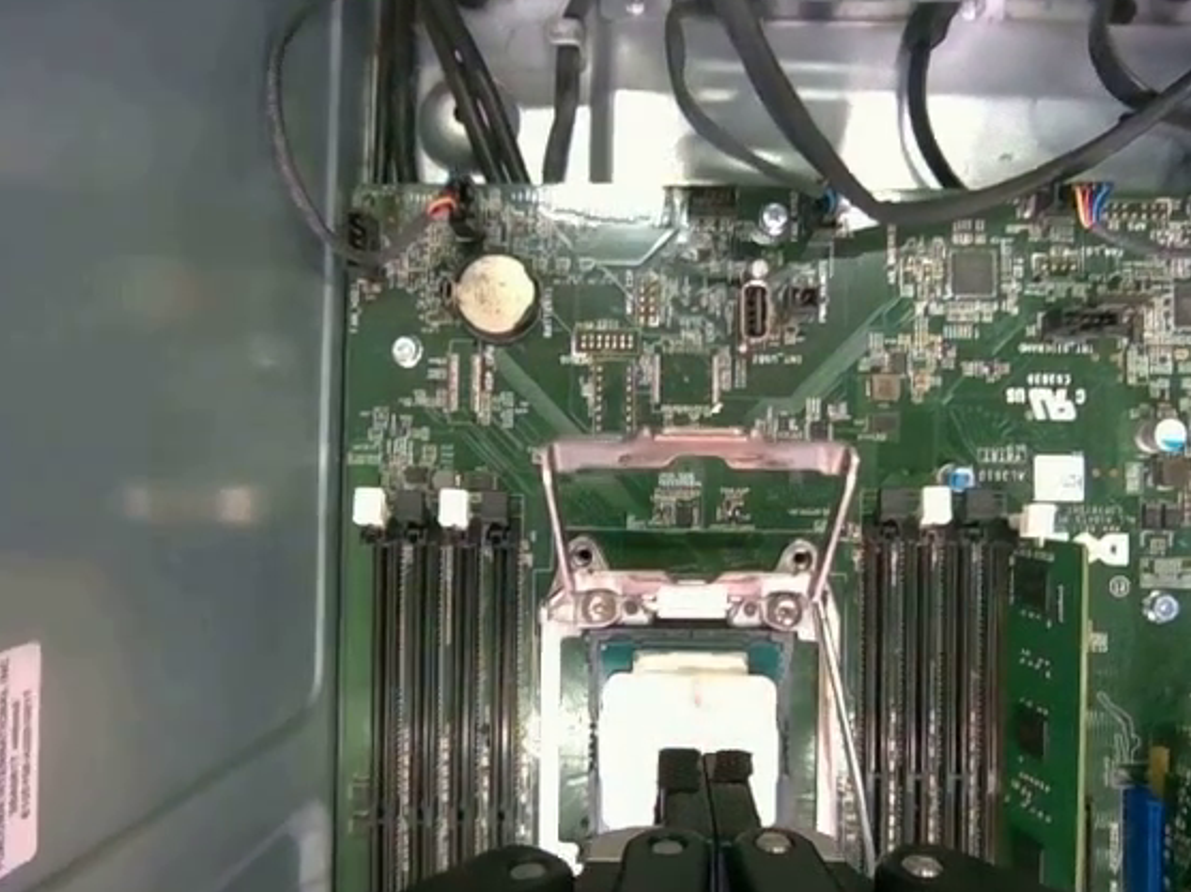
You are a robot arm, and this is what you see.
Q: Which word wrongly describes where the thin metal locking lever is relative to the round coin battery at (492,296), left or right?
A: left
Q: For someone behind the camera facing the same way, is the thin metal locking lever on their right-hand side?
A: yes
